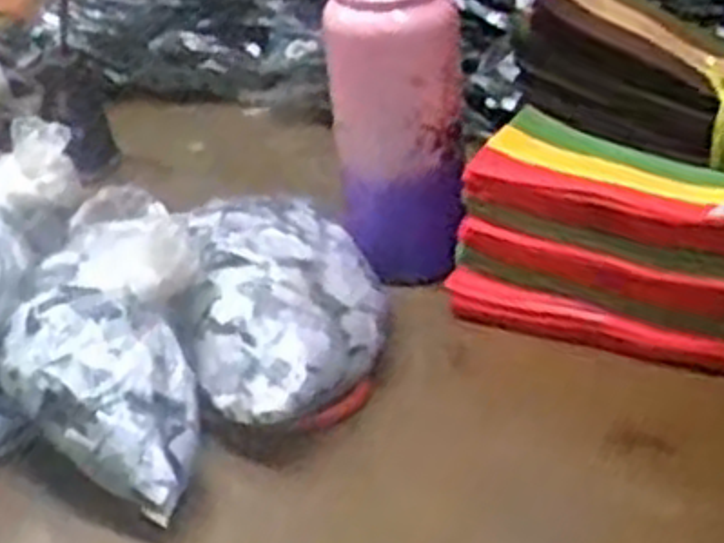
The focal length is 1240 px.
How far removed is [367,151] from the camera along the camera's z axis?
2.859 ft

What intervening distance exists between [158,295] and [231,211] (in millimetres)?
104

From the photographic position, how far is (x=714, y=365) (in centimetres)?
77.1

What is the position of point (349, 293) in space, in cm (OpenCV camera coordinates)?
(-0.8, 1.4, 81.6)

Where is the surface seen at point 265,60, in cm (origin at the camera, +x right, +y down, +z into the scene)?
(-9.1, -20.0, 119.4)

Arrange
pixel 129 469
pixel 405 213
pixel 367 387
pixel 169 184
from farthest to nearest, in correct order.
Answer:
pixel 169 184, pixel 405 213, pixel 367 387, pixel 129 469

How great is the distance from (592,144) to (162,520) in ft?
1.228

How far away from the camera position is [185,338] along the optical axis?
762mm

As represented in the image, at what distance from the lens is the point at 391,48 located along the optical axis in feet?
2.665

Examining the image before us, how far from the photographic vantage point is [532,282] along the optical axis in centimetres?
82.3

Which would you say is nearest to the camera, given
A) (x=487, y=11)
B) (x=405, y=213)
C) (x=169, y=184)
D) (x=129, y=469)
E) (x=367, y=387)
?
(x=129, y=469)

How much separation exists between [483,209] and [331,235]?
0.111m

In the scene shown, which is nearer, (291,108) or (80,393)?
(80,393)

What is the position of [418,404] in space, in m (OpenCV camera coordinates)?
(0.036, 0.085, 0.796)

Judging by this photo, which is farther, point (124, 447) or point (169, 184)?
point (169, 184)

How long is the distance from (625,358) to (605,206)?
0.102 meters

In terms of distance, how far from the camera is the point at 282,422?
74.1cm

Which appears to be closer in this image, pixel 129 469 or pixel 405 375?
pixel 129 469

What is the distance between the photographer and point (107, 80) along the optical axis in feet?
4.238

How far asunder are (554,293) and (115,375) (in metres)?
0.290

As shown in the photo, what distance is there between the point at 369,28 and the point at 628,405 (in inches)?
11.61

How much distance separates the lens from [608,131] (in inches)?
32.81

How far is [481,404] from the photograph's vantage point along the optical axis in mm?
803
